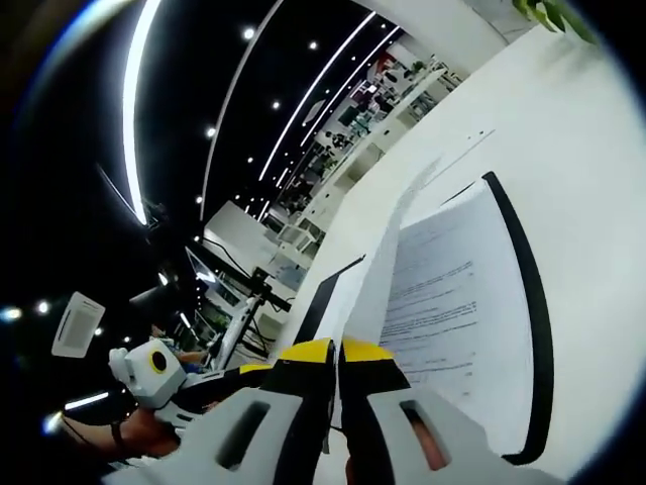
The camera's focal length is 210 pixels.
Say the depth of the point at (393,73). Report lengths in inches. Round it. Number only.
119
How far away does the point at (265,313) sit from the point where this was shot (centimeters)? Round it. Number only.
195
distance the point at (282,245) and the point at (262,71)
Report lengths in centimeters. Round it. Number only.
321
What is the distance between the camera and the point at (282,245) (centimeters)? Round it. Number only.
364
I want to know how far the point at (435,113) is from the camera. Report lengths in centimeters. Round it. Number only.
63
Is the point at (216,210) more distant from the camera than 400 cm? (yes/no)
yes
